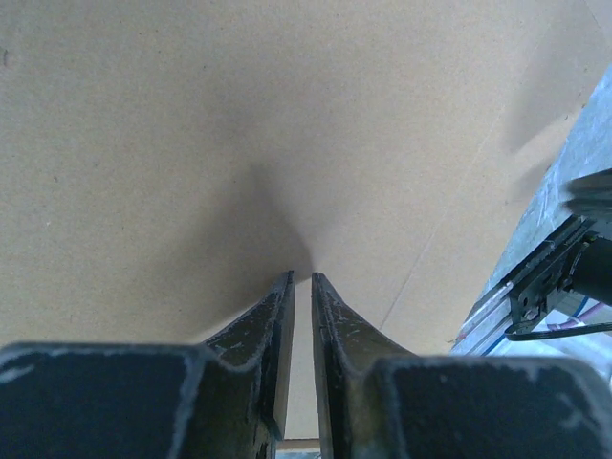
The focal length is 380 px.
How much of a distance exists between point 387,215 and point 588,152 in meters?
0.31

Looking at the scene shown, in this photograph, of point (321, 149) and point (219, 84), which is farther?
point (321, 149)

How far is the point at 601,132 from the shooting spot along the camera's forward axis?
35.3 centimetres

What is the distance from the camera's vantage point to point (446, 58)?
14.9 centimetres

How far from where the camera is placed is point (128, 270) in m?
0.11

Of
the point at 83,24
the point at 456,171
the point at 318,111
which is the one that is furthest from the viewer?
the point at 456,171

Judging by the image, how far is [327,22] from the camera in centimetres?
11.7

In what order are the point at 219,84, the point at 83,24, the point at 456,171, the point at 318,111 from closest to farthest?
1. the point at 83,24
2. the point at 219,84
3. the point at 318,111
4. the point at 456,171

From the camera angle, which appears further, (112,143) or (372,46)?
(372,46)

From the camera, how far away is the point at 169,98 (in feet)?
0.33

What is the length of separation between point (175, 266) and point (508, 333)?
377 millimetres

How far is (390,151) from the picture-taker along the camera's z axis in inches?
5.97

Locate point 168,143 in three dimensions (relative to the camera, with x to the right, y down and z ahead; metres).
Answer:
(-0.038, -0.025, 0.105)

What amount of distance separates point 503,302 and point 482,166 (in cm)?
23.1

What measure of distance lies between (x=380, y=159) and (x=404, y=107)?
22 mm

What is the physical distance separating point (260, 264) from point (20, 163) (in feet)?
0.25

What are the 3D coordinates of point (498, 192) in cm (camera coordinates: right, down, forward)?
(10.7, -2.2, 20.5)

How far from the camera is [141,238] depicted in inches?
4.41

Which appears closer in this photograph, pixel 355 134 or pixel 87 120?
pixel 87 120

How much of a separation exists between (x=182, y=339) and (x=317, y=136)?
3.40 inches

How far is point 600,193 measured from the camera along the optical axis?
15.3cm

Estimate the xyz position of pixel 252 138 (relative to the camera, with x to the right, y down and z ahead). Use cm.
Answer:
(-1.6, -3.0, 11.8)

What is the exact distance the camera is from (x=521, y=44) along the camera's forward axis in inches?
6.64
